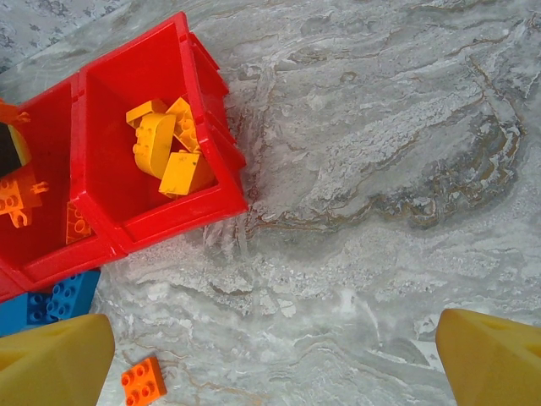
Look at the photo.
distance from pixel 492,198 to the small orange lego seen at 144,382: 11.8 in.
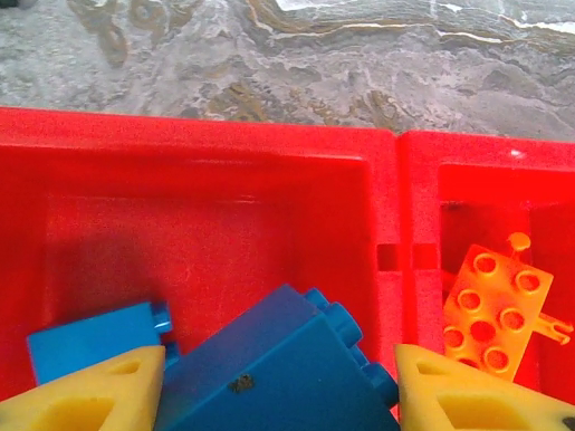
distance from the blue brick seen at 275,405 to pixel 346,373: 0.5 in.
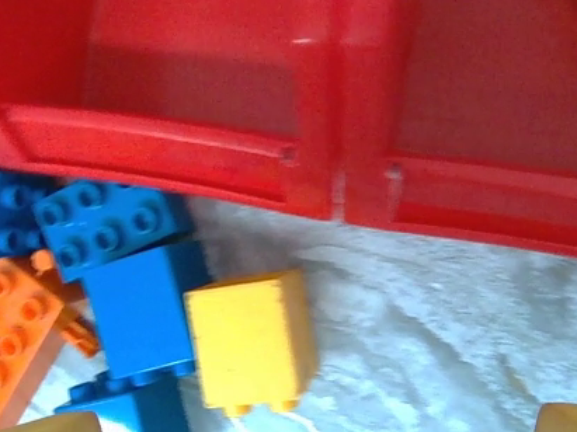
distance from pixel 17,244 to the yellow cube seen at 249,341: 3.8 in.
